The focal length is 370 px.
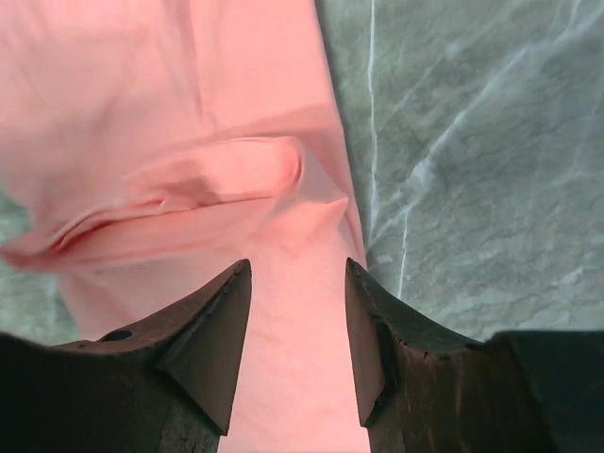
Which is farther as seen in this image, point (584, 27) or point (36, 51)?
point (36, 51)

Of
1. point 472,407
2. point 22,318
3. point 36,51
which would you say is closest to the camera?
point 472,407

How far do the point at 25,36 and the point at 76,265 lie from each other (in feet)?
0.493

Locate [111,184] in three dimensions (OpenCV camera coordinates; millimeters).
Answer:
(-131, -26, 244)

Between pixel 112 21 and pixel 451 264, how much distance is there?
249 mm

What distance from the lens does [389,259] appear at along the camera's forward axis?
0.747 ft

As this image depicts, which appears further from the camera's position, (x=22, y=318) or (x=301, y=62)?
(x=22, y=318)

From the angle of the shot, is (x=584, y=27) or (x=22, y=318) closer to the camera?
(x=584, y=27)

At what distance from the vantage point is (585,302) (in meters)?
0.213

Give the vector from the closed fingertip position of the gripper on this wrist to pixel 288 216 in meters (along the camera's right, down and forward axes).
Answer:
(-0.007, -0.023, 0.070)

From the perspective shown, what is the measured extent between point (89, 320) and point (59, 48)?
187 mm

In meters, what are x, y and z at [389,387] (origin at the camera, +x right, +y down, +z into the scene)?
(0.015, 0.030, 0.068)

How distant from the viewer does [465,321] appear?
0.229m

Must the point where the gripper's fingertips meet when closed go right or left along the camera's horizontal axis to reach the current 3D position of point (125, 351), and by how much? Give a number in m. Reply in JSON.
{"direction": "left", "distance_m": 0.025}

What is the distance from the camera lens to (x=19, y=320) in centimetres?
29.9

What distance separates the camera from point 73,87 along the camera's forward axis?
0.236 meters

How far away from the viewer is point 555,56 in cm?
18.4

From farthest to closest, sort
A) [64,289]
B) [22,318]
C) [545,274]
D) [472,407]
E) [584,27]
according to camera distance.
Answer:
[22,318] → [64,289] → [545,274] → [584,27] → [472,407]

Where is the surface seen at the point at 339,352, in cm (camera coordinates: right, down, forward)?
(1.9, 8.4, 24.3)

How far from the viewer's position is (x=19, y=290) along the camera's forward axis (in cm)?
29.0

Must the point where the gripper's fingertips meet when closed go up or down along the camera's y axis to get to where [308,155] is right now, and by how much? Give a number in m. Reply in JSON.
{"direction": "up", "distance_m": 0.057}

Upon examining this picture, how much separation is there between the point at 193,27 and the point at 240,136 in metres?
0.066

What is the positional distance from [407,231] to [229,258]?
0.368ft

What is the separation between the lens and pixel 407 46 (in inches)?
7.68

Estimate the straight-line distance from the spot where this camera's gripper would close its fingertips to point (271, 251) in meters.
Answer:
0.084

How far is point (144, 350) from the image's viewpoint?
0.062 metres

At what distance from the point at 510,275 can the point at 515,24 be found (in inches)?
5.31
